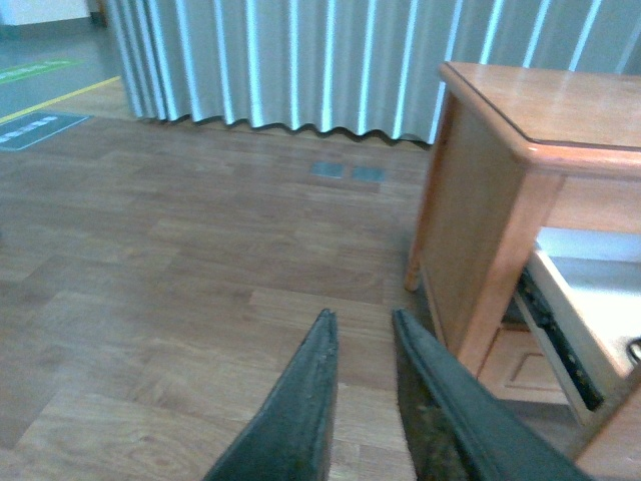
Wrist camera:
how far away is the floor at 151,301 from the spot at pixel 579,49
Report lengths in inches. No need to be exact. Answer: Just about 65 in.
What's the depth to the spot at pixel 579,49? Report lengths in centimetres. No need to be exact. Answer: About 143 cm.
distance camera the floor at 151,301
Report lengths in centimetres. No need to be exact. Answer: I'd estimate 93 cm.
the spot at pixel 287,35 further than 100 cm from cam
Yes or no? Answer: Yes
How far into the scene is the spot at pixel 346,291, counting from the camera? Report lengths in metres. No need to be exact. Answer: It's about 1.00 m away.
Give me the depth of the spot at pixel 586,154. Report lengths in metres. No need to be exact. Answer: I'd say 0.37 m.
